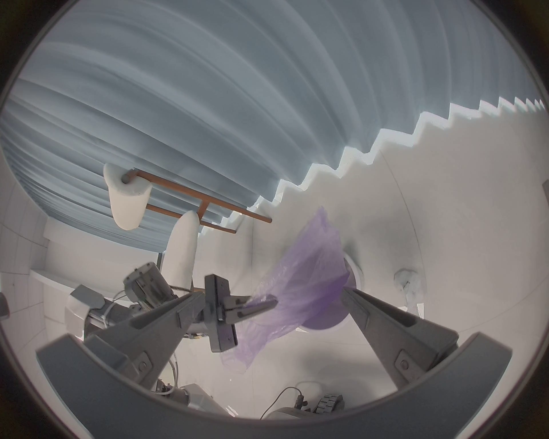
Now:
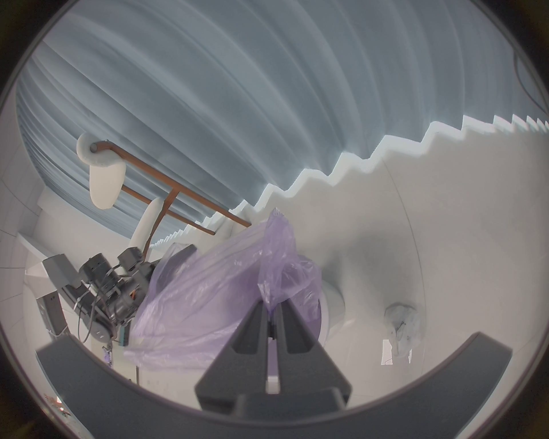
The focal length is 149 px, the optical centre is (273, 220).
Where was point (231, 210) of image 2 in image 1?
[249, 208]
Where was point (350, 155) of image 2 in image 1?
[352, 149]
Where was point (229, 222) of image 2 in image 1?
[249, 219]
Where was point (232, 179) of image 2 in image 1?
[250, 182]
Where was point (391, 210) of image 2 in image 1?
[391, 196]
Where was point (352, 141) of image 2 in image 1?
[353, 138]
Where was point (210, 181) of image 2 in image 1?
[227, 186]
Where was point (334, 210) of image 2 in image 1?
[345, 199]
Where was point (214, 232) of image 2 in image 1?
[234, 231]
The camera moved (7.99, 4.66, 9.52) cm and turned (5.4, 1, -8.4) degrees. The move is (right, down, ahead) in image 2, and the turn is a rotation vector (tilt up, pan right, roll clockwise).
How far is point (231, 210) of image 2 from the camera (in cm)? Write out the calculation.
Same point in image 1: (249, 208)
Lens distortion: small
With the camera's turn undone = (249, 208) rotated by (-5.4, -1, 8.4) degrees = (247, 218)
Disparity in x = 247 - 231 = 16 px
Pixels from centre = 247 - 273 = -26 px
Depth = (focal length × move right - pixels from centre × move ahead) / disparity = (149 × 7.99 - (-26) × 9.52) / 16 = (1190.51 - (-247.52)) / 16 = 1438.03 / 16 = 89.9 cm
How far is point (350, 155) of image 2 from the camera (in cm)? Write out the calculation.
Same point in image 1: (352, 149)
Lens distortion: too large to triangulate
Estimated depth ≈ 51.3 cm
